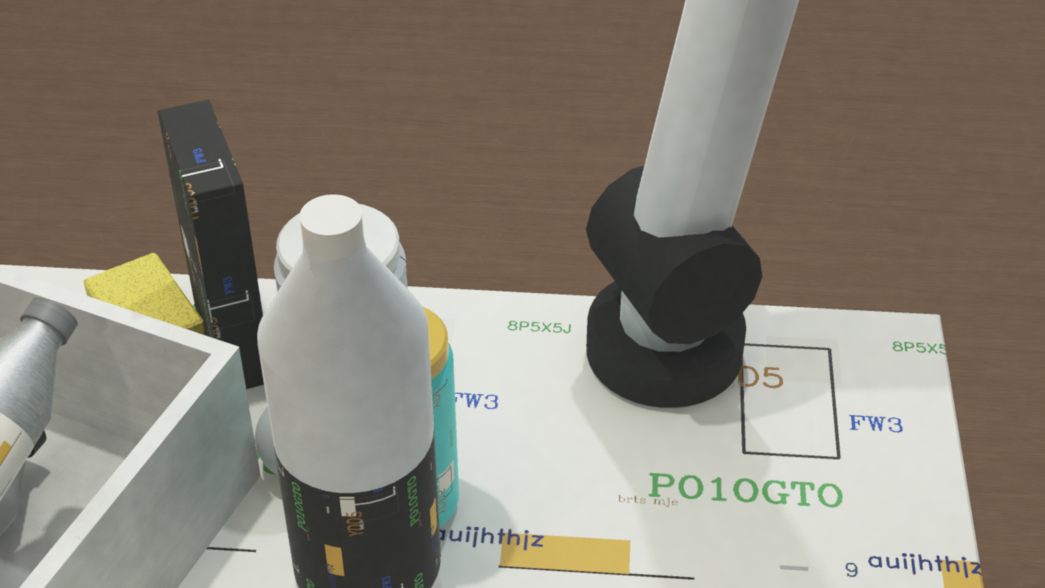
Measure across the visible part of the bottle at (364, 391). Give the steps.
Physical size ≈ 8.5 cm
Edges: (267, 398), (430, 388)
Size in the image = sqrt((430 - 267)^2 + (398 - 388)^2) = 163 px
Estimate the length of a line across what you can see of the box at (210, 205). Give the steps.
Physical size ≈ 20.1 cm
Edges: (191, 103), (246, 389)
Size in the image = sqrt((246 - 191)^2 + (389 - 103)^2) = 291 px
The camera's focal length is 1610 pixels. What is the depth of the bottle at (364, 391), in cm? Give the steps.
Depth = focal length * physical size / size in the image = 1610 * 8.5 / 163 = 84.0 cm
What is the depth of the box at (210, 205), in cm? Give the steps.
Depth = focal length * physical size / size in the image = 1610 * 20.1 / 291 = 111.2 cm
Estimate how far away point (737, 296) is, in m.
1.066
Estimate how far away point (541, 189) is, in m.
2.238
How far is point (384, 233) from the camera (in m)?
1.046
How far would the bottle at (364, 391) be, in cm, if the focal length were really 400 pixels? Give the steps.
Depth = focal length * physical size / size in the image = 400 * 8.5 / 163 = 20.9 cm
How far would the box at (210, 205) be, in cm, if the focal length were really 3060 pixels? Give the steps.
Depth = focal length * physical size / size in the image = 3060 * 20.1 / 291 = 211.4 cm
